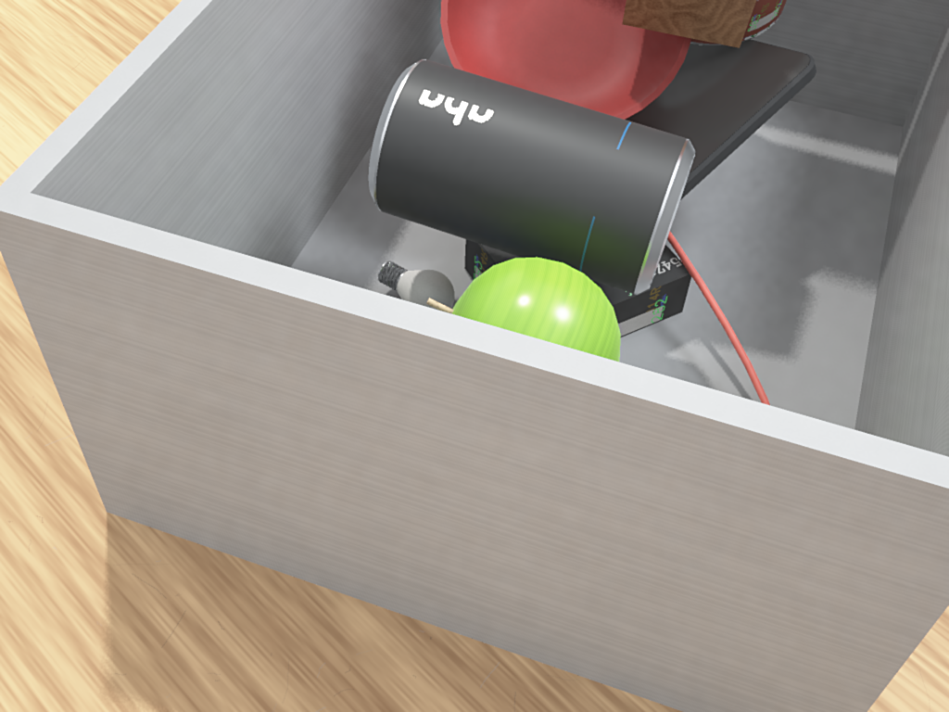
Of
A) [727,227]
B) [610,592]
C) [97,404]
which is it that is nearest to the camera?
[610,592]

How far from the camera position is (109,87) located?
0.368 meters

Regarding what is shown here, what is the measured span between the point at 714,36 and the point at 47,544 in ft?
1.166

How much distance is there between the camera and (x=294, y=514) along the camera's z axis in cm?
40.3

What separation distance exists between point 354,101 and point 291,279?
279 millimetres

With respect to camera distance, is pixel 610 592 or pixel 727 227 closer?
pixel 610 592

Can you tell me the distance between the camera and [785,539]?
12.30 inches

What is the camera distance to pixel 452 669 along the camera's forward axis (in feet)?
1.372

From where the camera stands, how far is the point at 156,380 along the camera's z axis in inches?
14.47

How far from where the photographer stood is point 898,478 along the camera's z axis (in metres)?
0.278

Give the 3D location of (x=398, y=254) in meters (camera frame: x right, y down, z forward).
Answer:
(-0.038, -0.052, 0.558)

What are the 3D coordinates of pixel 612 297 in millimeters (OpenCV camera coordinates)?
(63, -27, 504)

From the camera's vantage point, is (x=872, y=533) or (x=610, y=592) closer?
(x=872, y=533)

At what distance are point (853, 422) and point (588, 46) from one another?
0.213 meters

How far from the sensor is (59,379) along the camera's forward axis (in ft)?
1.278

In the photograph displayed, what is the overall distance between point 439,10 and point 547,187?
282mm

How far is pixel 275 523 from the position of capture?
413mm

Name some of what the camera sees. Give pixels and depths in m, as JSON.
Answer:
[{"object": "can", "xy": [528, 173], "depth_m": 0.425}]
